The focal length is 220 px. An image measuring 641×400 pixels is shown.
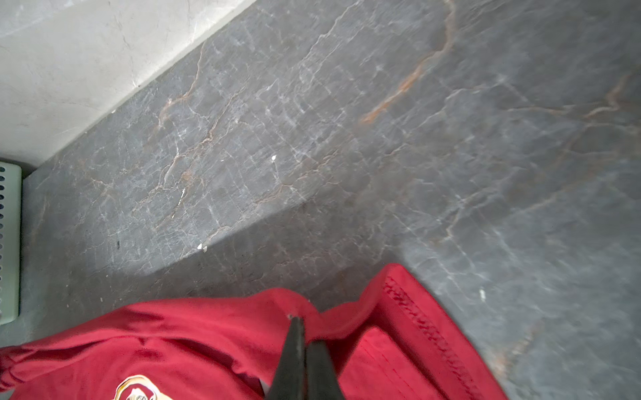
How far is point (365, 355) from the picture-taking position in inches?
5.86

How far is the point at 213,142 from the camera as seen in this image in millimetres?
228

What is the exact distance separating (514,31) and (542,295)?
15.1 cm

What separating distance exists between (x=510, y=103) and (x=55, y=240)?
20.64 inches

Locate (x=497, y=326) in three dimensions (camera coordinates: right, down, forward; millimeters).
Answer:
(110, 69, 130)

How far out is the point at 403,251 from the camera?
0.500ft

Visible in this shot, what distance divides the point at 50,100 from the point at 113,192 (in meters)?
0.148

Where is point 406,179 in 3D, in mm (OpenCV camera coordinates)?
(69, -14, 157)

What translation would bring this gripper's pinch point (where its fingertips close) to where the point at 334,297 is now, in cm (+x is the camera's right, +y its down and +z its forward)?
(2.0, 1.8, 7.2)

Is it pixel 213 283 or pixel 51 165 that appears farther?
pixel 51 165

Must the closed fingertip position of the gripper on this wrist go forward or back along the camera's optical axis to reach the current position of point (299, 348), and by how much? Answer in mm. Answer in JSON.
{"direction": "back", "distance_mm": 21}

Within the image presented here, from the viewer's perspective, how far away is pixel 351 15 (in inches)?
7.38

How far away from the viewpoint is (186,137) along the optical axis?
243 mm

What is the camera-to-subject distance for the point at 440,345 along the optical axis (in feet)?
0.451

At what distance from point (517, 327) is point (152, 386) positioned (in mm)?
293

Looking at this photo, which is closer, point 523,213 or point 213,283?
point 523,213

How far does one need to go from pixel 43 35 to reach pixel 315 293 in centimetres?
35.8

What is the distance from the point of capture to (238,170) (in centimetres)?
21.2

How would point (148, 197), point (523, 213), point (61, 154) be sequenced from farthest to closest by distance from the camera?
point (61, 154), point (148, 197), point (523, 213)

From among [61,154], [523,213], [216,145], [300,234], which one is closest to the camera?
[523,213]

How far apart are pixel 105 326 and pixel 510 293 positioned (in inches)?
12.77

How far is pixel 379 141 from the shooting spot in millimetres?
167

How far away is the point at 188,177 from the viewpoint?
23.5 centimetres

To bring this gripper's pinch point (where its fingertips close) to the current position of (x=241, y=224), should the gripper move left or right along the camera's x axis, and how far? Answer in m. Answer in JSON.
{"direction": "left", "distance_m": 0.059}

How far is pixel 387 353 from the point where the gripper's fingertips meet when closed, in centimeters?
8.4

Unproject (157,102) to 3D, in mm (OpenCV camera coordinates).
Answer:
(-180, -110, 268)
